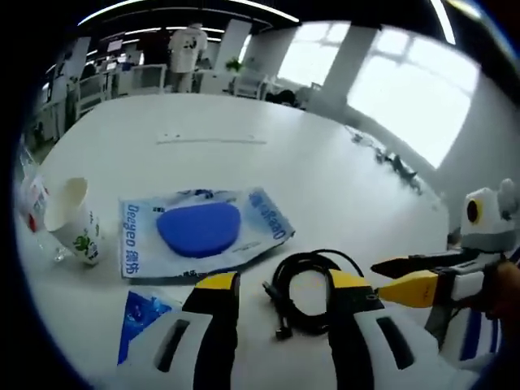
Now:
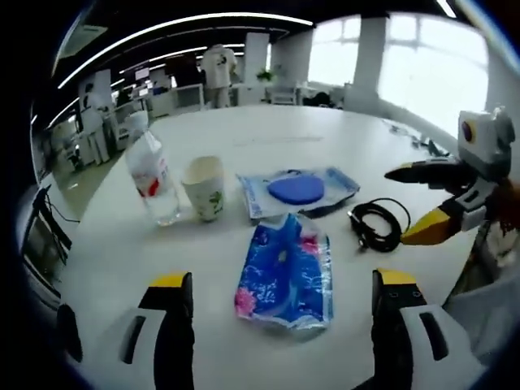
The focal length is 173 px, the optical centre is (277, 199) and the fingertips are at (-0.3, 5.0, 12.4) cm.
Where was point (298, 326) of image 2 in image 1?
out of view
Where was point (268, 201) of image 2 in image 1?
[153, 247]
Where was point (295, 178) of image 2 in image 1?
[202, 206]
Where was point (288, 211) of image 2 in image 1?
[174, 272]
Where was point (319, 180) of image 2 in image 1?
[235, 214]
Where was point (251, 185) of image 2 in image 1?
[135, 218]
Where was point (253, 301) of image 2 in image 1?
out of view
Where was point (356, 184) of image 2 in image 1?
[289, 225]
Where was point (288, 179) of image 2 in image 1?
[191, 207]
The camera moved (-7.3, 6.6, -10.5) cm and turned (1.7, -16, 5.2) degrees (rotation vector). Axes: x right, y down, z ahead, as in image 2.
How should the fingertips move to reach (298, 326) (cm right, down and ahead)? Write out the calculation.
Same point in image 1: out of view, so can't triangulate
Depth ≈ 12.9 cm
Right of the camera ≈ 2.0 cm
Down from the camera ≈ 11.9 cm
From the fingertips = (right, down, depth) − fingertips = (2.0, 11.9, 12.9) − (-0.3, 5.0, 12.4) = (2.3, 6.9, 0.5) cm
Between the fingers? no
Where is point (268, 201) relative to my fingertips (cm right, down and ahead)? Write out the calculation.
Same point in image 1: (153, 247)
Lens distortion: too large to triangulate
Depth ≈ 28.8 cm
Right of the camera = (x − centre x) × depth / focal length = (268 − 277) × 28.8 / 173 = -1.5 cm
Down from the camera = (y − centre y) × depth / focal length = (201 − 199) × 28.8 / 173 = 0.3 cm
From the fingertips = (right, down, depth) − fingertips = (-1.5, 0.3, 28.8) − (-0.3, 5.0, 12.4) = (-1.2, -4.7, 16.4) cm
Between the fingers? no
